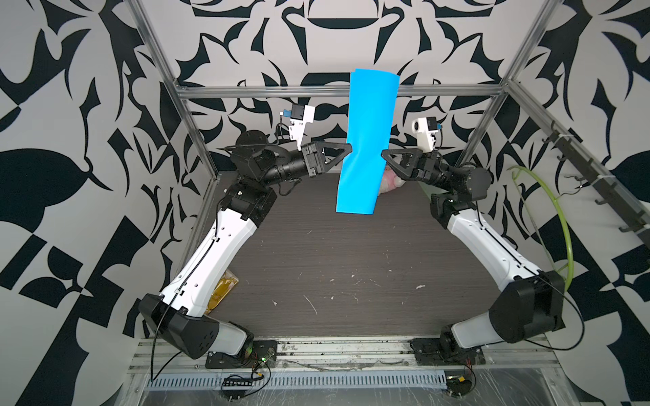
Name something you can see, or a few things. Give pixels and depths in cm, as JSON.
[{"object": "white slotted cable duct", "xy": [174, 383], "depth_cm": 70.8}]
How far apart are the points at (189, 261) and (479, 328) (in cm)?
61.1
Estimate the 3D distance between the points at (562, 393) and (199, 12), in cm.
148.3
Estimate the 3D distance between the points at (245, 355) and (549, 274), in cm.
68.8
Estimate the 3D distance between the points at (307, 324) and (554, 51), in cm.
111.5
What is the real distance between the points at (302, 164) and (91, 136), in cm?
52.1
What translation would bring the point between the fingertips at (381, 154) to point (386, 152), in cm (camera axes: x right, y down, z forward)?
1.1, -0.4, -0.2
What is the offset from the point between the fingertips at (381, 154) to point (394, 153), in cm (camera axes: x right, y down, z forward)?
3.0, -0.1, -0.1
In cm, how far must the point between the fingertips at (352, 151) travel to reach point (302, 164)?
11.0
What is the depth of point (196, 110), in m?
1.007
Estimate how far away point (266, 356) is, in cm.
73.9
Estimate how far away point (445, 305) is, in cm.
84.8
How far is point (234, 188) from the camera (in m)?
0.496
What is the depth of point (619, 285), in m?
0.592
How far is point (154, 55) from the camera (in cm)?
82.4
